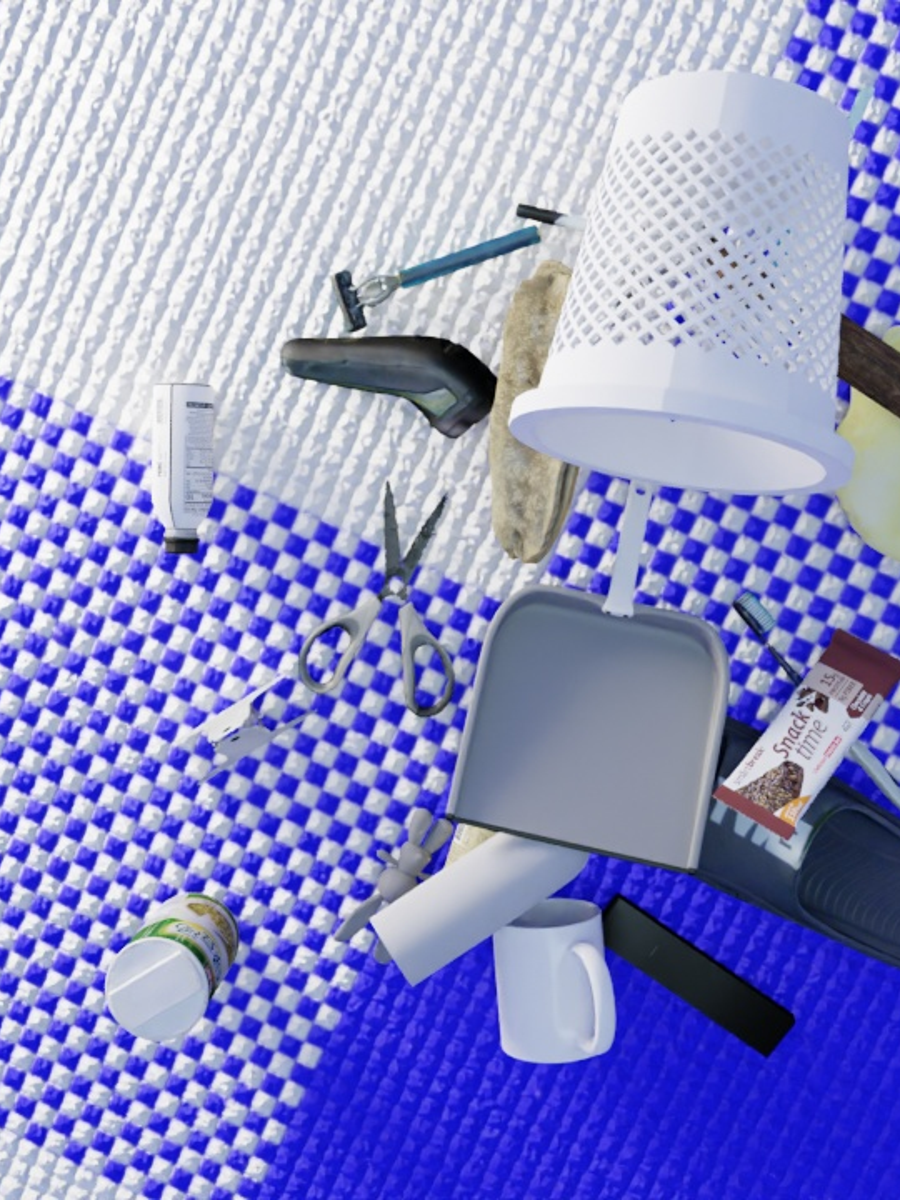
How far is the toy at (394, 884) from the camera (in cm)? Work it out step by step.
Edges: (431, 812), (346, 943)
Physical size across the view ≈ 10.8 cm
Size in pixels = √((431 − 346)² + (943 − 812)²) = 156 px
Focal length ≈ 1530 px
Distance = focal length × physical size / size in pixels = 1530 × 10.8 / 156 = 105.9 cm
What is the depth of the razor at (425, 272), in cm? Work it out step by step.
Edges: (337, 299), (540, 240)
Physical size across the view ≈ 14.2 cm
Size in pixels = √((540 − 337)² + (299 − 240)²) = 211 px
Distance = focal length × physical size / size in pixels = 1530 × 14.2 / 211 = 103.0 cm
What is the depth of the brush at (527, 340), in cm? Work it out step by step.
Edges: (527, 278), (540, 562)
Physical size across the view ≈ 18.3 cm
Size in pixels = √((540 − 527)² + (562 − 278)²) = 284 px
Distance = focal length × physical size / size in pixels = 1530 × 18.3 / 284 = 98.6 cm
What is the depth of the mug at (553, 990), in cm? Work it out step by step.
Edges: (553, 897), (553, 1064)
Physical size across the view ≈ 11.1 cm
Size in pixels = 1064 − 897 = 167 px
Distance = focal length × physical size / size in pixels = 1530 × 11.1 / 167 = 101.7 cm
